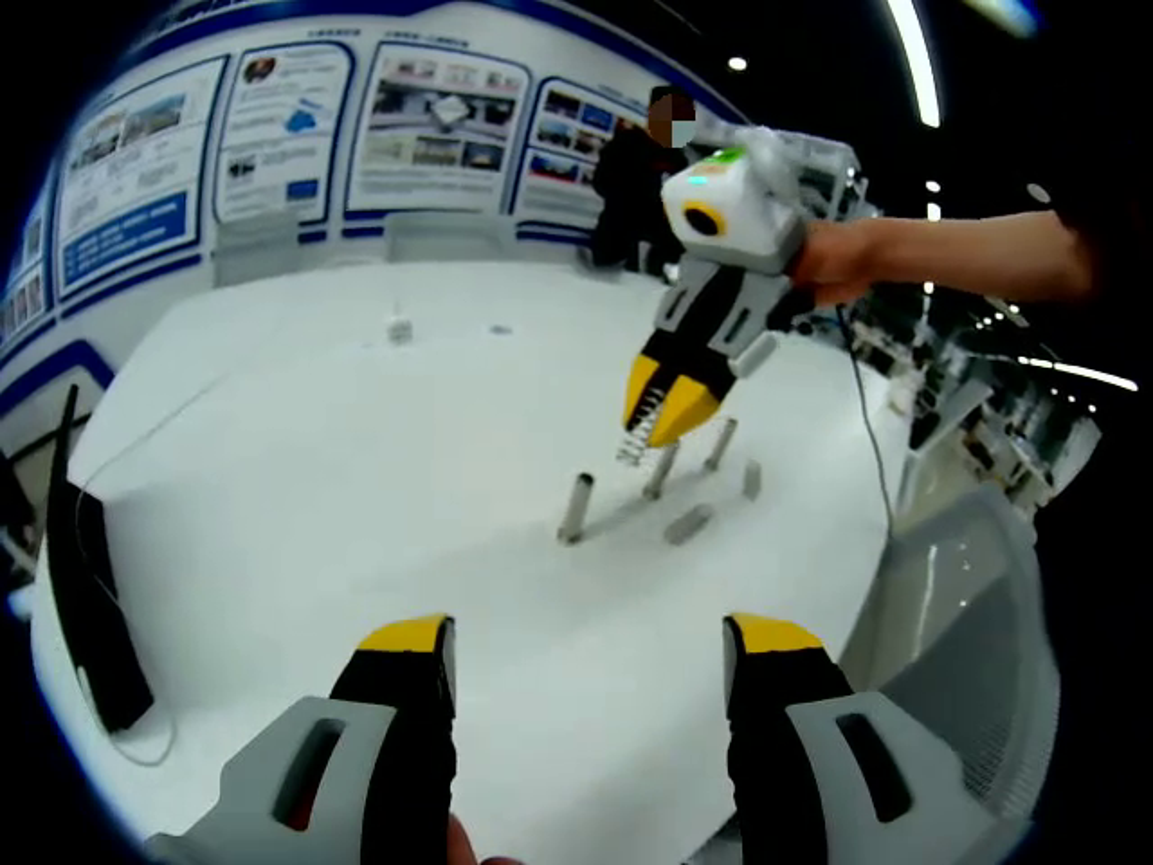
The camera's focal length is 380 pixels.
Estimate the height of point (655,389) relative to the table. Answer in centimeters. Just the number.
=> 11.8
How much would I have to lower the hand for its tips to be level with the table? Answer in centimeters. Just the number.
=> 10.1
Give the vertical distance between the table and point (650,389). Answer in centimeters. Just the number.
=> 11.7
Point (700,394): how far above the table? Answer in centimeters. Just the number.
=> 13.2
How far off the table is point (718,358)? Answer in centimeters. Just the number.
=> 15.2
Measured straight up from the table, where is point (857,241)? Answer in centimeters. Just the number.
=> 26.1
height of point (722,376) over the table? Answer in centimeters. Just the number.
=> 14.4
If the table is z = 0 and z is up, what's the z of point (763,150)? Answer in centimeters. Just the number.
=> 27.5
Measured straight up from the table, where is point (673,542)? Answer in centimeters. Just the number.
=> 0.0
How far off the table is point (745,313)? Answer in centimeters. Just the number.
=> 18.0
